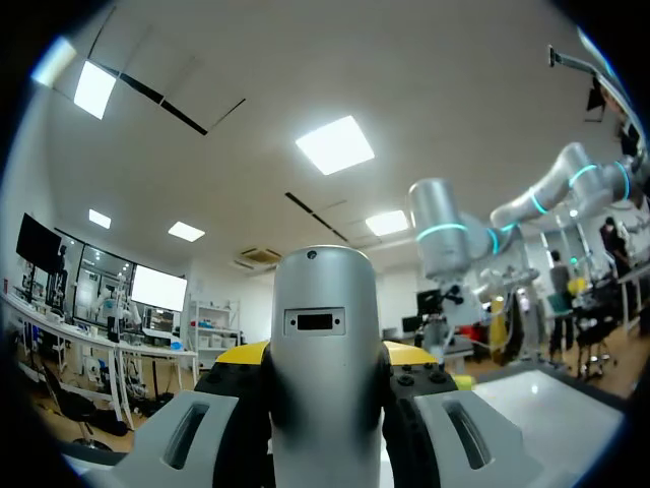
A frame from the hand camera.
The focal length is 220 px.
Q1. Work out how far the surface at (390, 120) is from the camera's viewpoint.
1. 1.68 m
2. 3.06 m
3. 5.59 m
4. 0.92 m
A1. 1. 1.68 m

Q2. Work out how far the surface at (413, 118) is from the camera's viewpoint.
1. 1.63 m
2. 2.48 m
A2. 1. 1.63 m

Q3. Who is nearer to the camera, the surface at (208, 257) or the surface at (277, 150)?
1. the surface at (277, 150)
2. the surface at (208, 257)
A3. 1. the surface at (277, 150)

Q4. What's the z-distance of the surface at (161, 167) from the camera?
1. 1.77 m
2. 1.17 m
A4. 1. 1.77 m

